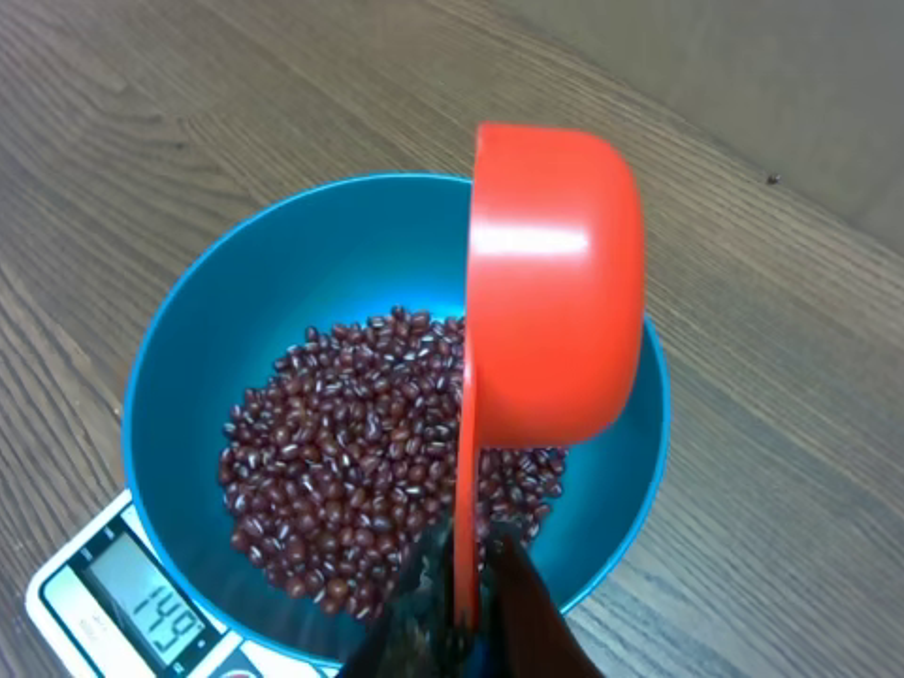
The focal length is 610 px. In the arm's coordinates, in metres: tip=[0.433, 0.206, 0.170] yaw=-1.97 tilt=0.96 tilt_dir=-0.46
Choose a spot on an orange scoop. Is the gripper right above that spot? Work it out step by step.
Orange scoop: at (554, 298)
Going straight down, the gripper lands at: (448, 641)
Gap right in the picture: about 0.008 m
Gap up in the picture: about 0.034 m
Picture right, in the arm's axes = (cos(yaw), sin(yaw)) = (cos(-1.97), sin(-1.97)) = (-0.389, -0.921)
Picture up, in the arm's axes = (-sin(yaw), cos(yaw)) = (0.921, -0.389)
Move = gap right * picture right + gap up * picture up = 0.008 * (-0.389, -0.921) + 0.034 * (0.921, -0.389) = (0.028, -0.021) m
New position = tip + move = (0.433, 0.206) + (0.028, -0.021) = (0.461, 0.185) m
Distance to move = sqrt(0.028^2 + (-0.021)^2) = 0.035 m
Lined up (within 0.02 m)? 0.035 >= 0.02, so no
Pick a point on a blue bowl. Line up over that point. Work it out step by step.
Blue bowl: at (349, 251)
Going straight down, the gripper lands at: (448, 641)
Gap right in the picture: about -0.048 m
Gap up in the picture: about 0.136 m
Picture right, in the arm's axes = (cos(yaw), sin(yaw)) = (cos(-1.97), sin(-1.97)) = (-0.389, -0.921)
Picture up, in the arm's axes = (-sin(yaw), cos(yaw)) = (0.921, -0.389)
Move = gap right * picture right + gap up * picture up = -0.048 * (-0.389, -0.921) + 0.136 * (0.921, -0.389) = (0.144, -0.009) m
New position = tip + move = (0.433, 0.206) + (0.144, -0.009) = (0.577, 0.197) m
Distance to move = sqrt(0.144^2 + (-0.009)^2) = 0.144 m
Lined up already (within 0.02 m)? 0.144 >= 0.02, so no
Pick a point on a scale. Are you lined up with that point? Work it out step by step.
Scale: at (123, 628)
Going straight down, the gripper lands at: (448, 641)
Gap right in the picture: about -0.122 m
Gap up in the picture: about 0.001 m
Picture right, in the arm's axes = (cos(yaw), sin(yaw)) = (cos(-1.97), sin(-1.97)) = (-0.389, -0.921)
Picture up, in the arm's axes = (-sin(yaw), cos(yaw)) = (0.921, -0.389)
Move = gap right * picture right + gap up * picture up = -0.122 * (-0.389, -0.921) + 0.001 * (0.921, -0.389) = (0.048, 0.112) m
New position = tip + move = (0.433, 0.206) + (0.048, 0.112) = (0.481, 0.318) m
Distance to move = sqrt(0.048^2 + 0.112^2) = 0.122 m
Lined up (within 0.02 m)? 0.122 >= 0.02, so no
